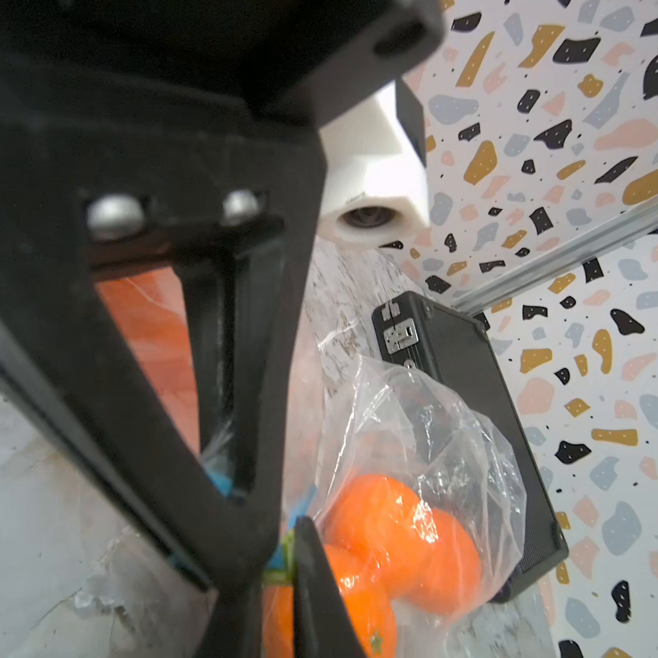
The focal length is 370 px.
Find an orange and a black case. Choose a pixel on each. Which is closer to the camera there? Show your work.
Orange: at (380, 519), depth ~ 23.4 cm
Black case: at (438, 341), depth ~ 43.4 cm
Comparison: 23.4 < 43.4
Answer: orange
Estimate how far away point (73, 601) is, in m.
0.184
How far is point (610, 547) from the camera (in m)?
0.482
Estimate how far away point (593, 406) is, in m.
0.551
